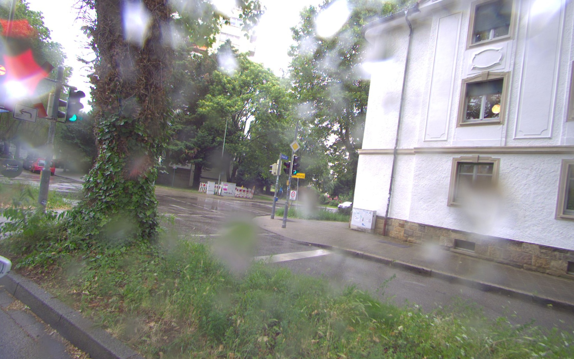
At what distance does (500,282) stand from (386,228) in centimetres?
617

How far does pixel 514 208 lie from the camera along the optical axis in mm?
9979

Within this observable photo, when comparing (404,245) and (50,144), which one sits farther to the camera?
(404,245)

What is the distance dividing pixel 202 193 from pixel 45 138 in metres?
25.4

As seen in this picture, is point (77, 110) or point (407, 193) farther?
point (407, 193)

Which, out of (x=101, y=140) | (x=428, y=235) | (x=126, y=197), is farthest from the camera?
(x=101, y=140)

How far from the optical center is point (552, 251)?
908 cm

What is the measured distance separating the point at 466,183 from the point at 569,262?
3.89m

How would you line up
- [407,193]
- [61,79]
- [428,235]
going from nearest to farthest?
[61,79] → [428,235] → [407,193]

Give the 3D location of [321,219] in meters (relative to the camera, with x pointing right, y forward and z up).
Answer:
(2.10, 18.55, -1.90)

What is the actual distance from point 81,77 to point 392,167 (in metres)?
11.9

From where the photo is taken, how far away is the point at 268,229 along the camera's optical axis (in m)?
12.4

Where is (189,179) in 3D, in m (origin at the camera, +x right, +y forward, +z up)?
(-16.15, 48.39, 1.30)

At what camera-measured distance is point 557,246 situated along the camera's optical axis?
357 inches

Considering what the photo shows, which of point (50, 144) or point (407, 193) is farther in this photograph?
point (407, 193)

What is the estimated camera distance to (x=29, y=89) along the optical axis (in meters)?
6.41

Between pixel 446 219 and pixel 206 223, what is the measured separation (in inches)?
364

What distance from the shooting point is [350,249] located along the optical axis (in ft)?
30.4

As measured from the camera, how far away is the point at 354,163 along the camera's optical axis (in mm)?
23365

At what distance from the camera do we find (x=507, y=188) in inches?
400

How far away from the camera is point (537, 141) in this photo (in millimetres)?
9687

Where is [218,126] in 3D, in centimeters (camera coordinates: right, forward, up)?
(-776, 3301, 653)

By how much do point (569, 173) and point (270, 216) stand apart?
44.9 ft
